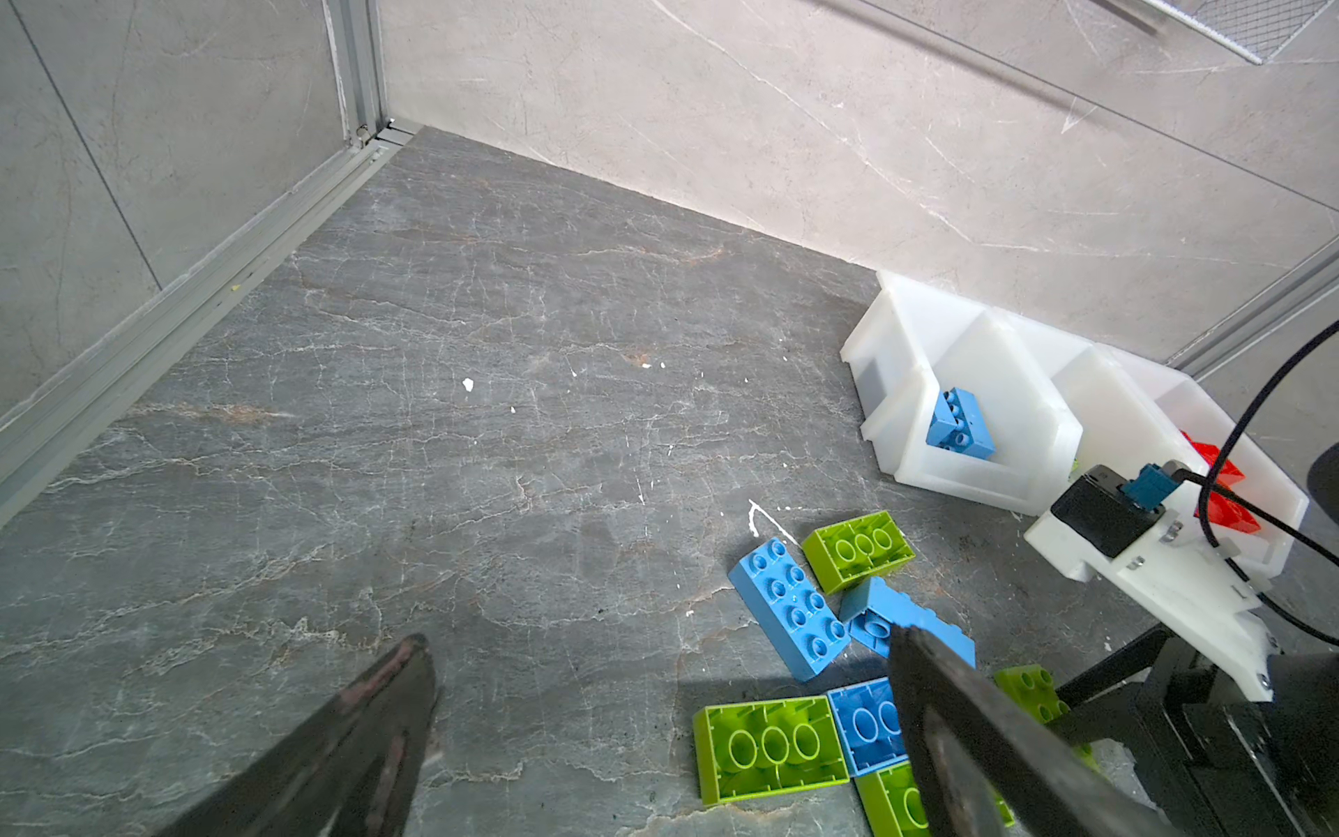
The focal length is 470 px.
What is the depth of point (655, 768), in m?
0.208
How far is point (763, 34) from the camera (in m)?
0.477
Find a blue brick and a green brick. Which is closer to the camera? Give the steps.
Blue brick: at (806, 632), depth: about 25.0 cm
Green brick: at (769, 748), depth: about 21.3 cm
Comparison: 21.3 < 25.0
Answer: green brick
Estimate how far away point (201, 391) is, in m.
0.256
